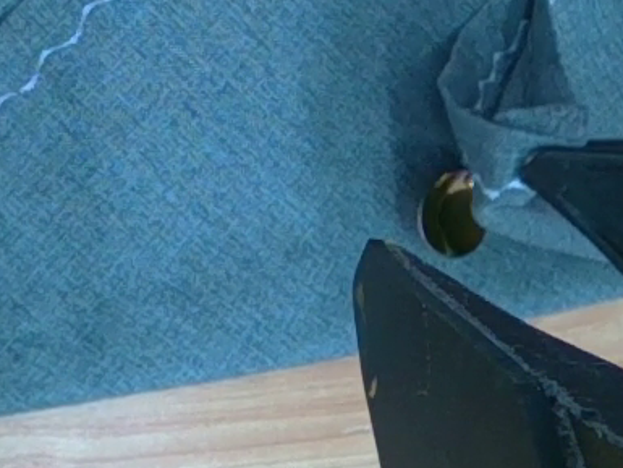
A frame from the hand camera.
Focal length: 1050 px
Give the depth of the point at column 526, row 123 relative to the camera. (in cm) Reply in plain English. Its depth is about 43.5 cm.
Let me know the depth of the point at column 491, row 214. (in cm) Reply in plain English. Looks like 41.0 cm.
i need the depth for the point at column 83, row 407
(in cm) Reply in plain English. It's 36.7 cm away.
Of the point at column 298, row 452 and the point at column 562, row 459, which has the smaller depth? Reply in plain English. The closer one is the point at column 562, row 459.
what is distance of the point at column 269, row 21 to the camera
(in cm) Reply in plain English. Somewhere near 39.5 cm.
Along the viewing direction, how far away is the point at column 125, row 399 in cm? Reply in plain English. Roughly 37.6 cm from the viewpoint.
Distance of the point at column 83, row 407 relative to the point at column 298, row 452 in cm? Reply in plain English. Approximately 9.1 cm.
